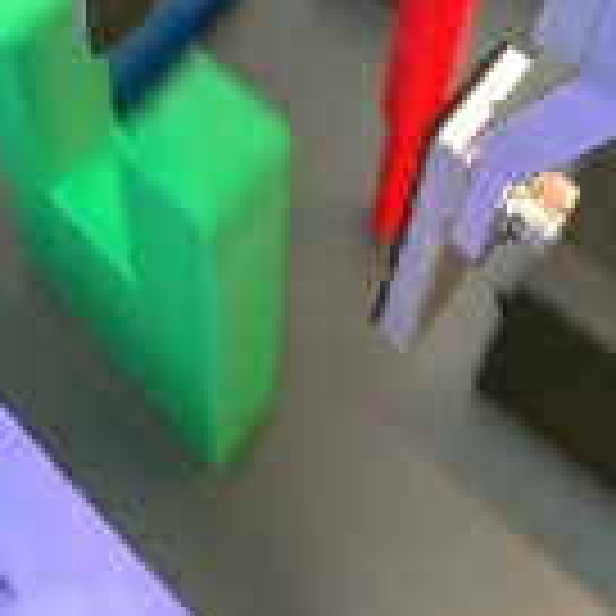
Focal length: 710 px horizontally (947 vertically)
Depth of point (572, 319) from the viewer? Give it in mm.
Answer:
The depth is 216 millimetres.
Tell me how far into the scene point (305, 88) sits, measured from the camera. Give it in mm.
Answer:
Estimated at 315 millimetres.
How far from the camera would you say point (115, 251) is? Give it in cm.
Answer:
Point (115, 251) sits about 20.4 centimetres away.
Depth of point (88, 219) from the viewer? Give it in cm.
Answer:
Roughly 20.8 centimetres.
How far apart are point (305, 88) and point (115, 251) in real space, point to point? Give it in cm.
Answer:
Straight line: 13.8 centimetres.
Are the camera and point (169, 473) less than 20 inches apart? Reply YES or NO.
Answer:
YES
